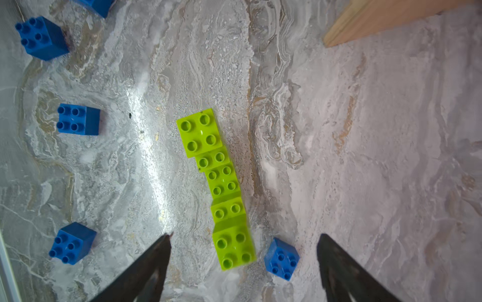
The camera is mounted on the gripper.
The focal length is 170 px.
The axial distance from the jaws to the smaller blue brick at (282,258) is 6.5 centimetres.
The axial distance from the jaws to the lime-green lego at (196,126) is 7.1 centimetres.
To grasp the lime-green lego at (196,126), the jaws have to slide left.
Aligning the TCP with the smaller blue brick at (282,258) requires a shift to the right.
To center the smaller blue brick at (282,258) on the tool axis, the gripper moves 4.8 centimetres right and 11.5 centimetres down.
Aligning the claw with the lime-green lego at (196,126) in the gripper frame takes 3.8 centimetres left and 4.0 centimetres up.
